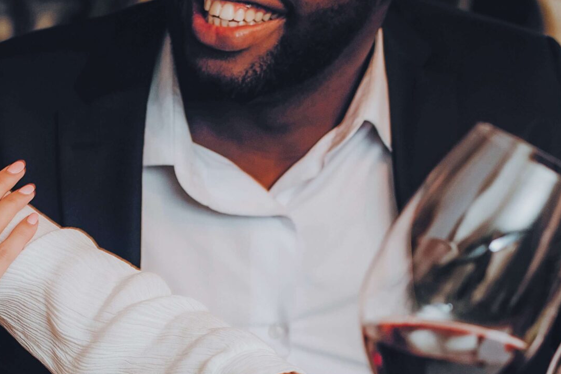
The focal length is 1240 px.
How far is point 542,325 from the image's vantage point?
94 cm

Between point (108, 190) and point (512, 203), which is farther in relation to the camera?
point (108, 190)

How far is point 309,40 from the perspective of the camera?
179cm

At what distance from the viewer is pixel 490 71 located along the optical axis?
6.46ft

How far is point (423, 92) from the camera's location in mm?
1918

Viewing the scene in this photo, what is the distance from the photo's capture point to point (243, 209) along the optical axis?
181 centimetres

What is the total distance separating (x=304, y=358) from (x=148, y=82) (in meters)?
0.46

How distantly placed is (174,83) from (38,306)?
0.53m

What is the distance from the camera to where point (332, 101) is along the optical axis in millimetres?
1931

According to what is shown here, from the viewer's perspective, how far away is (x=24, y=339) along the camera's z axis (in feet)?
4.79

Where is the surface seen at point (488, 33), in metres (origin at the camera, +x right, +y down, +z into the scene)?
(0.35, -0.26, 2.04)

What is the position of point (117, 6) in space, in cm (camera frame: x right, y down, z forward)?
(-41, -45, 311)

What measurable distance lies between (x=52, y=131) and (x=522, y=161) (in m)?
1.00

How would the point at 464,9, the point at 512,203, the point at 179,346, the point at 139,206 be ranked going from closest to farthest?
1. the point at 512,203
2. the point at 179,346
3. the point at 139,206
4. the point at 464,9

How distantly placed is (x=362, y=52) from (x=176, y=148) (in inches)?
13.6

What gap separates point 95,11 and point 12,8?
20cm

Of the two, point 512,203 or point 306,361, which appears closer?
point 512,203

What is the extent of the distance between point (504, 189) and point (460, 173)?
38mm

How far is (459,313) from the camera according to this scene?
3.01ft

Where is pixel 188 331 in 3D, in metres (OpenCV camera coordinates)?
(-0.10, 0.15, 1.34)

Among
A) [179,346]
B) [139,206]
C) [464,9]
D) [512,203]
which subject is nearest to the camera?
[512,203]

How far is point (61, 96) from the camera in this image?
1.79m
